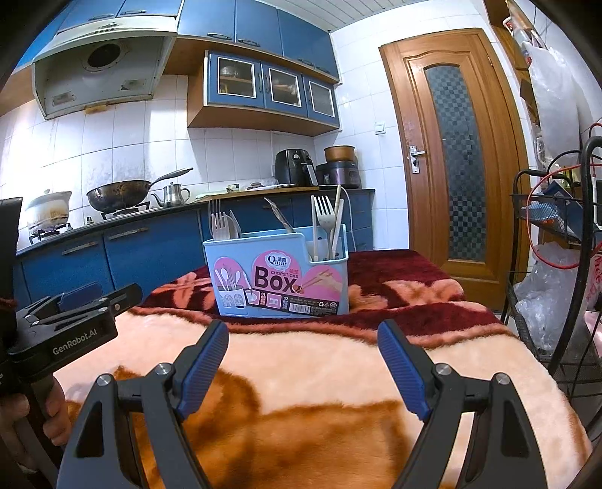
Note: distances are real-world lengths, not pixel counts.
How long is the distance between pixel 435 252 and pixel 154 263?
149.1cm

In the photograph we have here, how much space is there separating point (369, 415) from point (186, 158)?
1440 millimetres

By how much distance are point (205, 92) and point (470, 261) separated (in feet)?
5.862

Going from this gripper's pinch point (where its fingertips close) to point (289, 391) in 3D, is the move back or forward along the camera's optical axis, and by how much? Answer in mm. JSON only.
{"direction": "forward", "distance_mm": 33}

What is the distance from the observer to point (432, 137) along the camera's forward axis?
1088mm

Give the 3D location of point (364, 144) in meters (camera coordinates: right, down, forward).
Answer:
(0.467, -0.867, 1.512)

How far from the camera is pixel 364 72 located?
1.273 metres

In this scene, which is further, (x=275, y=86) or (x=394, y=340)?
(x=275, y=86)

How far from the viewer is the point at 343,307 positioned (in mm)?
285

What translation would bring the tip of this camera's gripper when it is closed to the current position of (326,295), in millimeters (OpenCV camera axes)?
(29, 5, 149)

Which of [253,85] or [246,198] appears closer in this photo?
[246,198]

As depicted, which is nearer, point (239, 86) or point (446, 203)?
point (239, 86)

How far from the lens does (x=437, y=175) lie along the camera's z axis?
1150 millimetres

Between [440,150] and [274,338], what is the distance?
55.84 inches

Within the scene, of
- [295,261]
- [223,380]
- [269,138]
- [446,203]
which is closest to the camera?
[223,380]

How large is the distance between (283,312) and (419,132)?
141.7 centimetres

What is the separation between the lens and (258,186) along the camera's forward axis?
1214 millimetres

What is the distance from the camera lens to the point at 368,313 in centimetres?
27.1

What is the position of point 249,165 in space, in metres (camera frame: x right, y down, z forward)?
(-0.353, -0.646, 1.443)

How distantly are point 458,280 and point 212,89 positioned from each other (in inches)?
70.75

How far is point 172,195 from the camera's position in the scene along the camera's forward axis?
105.5 centimetres

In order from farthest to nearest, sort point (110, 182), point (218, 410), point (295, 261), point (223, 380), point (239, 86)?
point (239, 86) → point (110, 182) → point (295, 261) → point (223, 380) → point (218, 410)

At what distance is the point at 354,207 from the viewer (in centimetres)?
146.0

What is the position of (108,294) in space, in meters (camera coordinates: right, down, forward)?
(-0.147, 0.025, 0.128)

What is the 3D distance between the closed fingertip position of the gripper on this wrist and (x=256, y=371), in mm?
97

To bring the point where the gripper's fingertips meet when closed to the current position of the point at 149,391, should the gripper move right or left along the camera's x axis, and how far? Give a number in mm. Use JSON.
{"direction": "left", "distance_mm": 53}

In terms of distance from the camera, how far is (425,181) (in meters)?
1.208
